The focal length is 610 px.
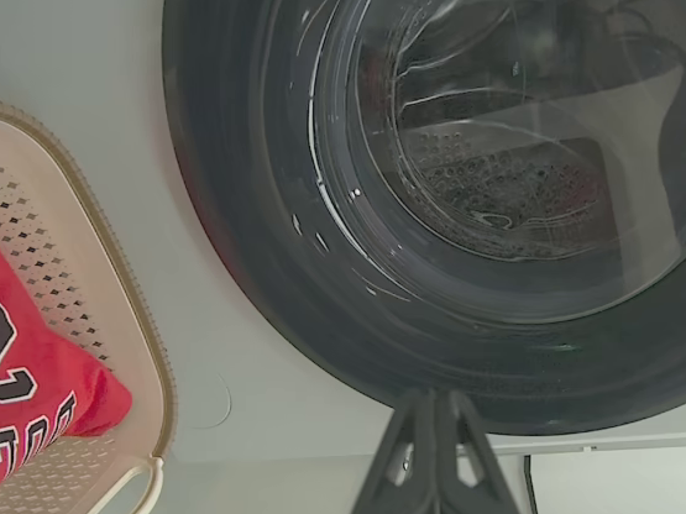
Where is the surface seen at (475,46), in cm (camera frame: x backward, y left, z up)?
(-45.0, -9.6, 14.9)

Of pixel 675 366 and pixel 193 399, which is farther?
pixel 193 399

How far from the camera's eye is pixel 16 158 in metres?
0.436

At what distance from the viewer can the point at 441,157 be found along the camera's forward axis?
0.485 m

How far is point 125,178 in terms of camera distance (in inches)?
19.11

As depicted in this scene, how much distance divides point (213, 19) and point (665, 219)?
0.331 m

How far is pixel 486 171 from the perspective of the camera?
18.90 inches

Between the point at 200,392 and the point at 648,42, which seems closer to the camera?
the point at 648,42

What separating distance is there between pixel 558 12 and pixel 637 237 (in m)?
0.168

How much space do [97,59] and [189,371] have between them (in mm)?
258

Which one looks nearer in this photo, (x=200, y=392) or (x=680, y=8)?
(x=680, y=8)

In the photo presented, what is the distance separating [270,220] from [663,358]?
11.99 inches

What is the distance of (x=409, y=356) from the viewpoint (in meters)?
0.470

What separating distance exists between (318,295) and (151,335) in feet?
0.474

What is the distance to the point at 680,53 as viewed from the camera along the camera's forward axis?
15.57 inches

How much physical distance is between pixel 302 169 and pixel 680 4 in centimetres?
27.8

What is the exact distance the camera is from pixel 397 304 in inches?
19.25

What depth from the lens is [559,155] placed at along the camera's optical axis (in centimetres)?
45.7

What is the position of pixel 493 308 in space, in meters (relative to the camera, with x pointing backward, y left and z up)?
(-0.488, -0.124, -0.043)

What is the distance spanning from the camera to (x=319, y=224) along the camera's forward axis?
1.606 feet

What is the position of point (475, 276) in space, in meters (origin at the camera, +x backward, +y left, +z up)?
(-0.496, -0.110, -0.017)
